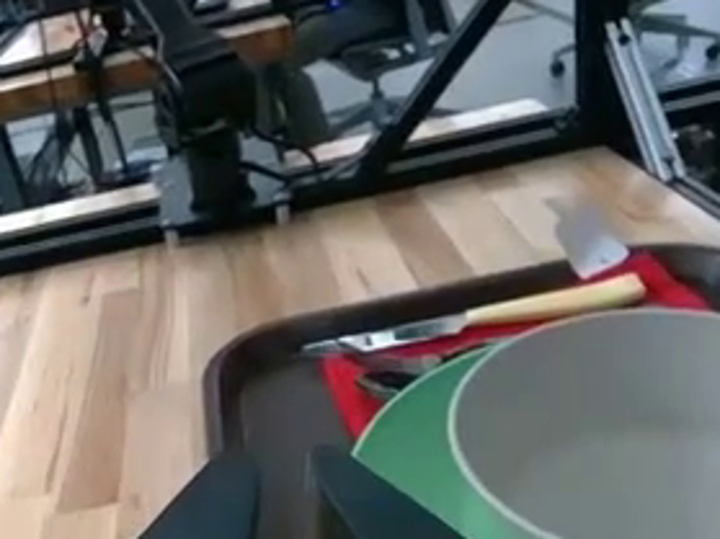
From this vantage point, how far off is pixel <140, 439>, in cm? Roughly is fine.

I'd say 52 centimeters.

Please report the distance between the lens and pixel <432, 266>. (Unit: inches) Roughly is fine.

That's 27 inches.

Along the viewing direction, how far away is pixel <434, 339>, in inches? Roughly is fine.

22 inches.

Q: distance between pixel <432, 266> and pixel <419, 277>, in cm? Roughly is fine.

approx 2 centimeters

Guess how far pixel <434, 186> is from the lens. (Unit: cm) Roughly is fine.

83 centimeters.

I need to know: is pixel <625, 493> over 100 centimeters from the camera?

No.

